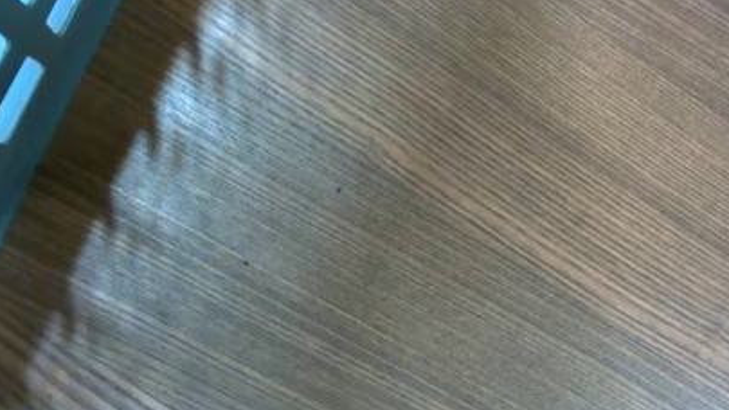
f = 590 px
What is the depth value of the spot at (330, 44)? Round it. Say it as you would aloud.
twenty-four centimetres

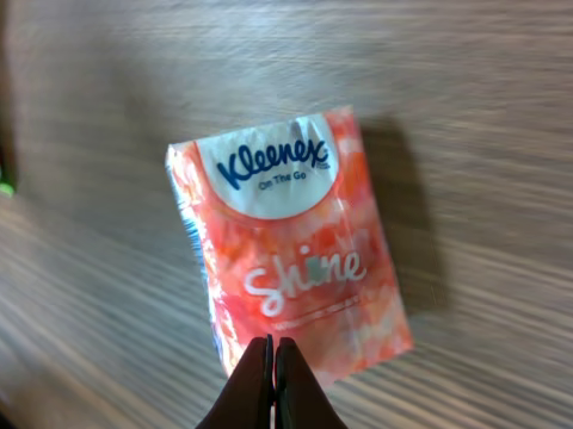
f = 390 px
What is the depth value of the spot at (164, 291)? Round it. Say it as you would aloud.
nineteen centimetres

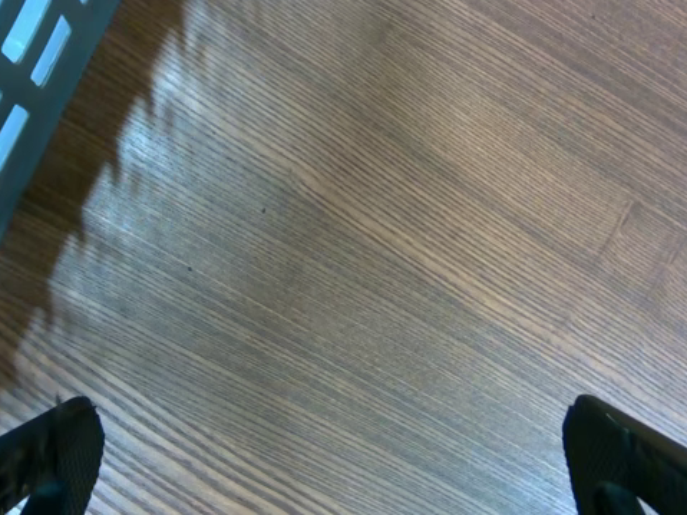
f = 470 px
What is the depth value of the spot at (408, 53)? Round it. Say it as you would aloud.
twenty-four centimetres

